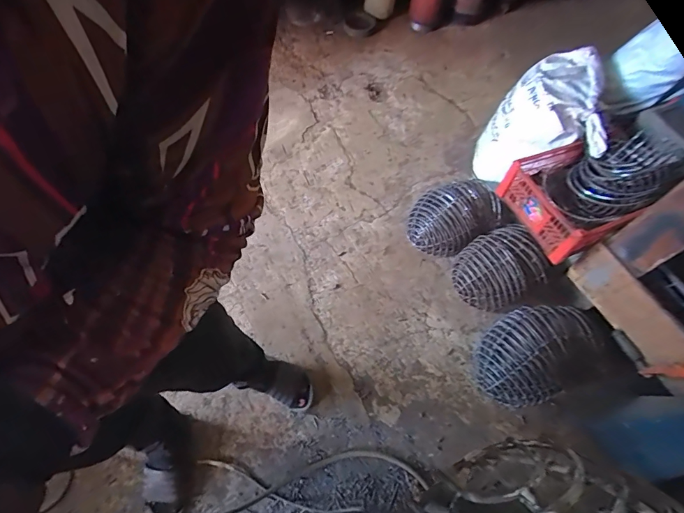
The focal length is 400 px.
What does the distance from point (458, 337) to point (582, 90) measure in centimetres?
83.2

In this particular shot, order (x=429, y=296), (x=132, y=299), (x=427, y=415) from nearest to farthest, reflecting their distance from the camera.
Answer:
(x=132, y=299), (x=427, y=415), (x=429, y=296)

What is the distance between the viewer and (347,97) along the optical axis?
1.703 meters

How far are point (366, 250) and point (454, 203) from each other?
13.03 inches

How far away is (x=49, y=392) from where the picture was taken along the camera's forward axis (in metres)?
0.219

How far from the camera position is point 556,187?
122.4cm

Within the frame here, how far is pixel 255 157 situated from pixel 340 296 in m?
1.043

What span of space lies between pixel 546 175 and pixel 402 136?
607 mm

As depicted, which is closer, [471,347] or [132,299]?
[132,299]

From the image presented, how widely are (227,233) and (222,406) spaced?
0.982m

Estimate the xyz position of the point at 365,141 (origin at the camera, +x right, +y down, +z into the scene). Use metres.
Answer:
(0.095, -0.467, 1.610)

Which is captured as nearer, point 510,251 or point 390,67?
point 510,251

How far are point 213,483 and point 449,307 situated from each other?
870 mm

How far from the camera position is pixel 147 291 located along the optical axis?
26.1 cm

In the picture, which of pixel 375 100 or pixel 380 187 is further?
pixel 375 100

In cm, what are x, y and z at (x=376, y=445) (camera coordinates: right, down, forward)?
(9.5, 52.1, 108.9)

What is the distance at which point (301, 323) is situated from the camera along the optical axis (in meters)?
1.253

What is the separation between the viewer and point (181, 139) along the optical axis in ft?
0.696

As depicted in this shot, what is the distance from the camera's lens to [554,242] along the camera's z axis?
1.176 meters

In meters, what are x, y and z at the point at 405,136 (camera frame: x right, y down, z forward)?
(0.261, -0.497, 1.635)

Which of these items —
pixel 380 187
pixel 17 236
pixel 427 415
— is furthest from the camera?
pixel 380 187

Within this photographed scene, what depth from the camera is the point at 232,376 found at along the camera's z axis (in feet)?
2.474

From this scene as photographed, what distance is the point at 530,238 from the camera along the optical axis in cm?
122.9
